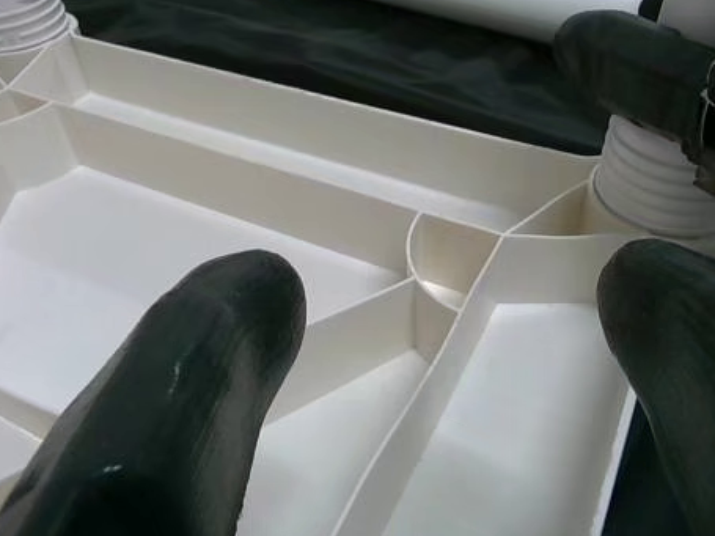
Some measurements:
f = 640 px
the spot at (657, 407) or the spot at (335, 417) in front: the spot at (657, 407)
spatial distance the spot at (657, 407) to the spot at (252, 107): 23 cm
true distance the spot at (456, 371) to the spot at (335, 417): 4 cm
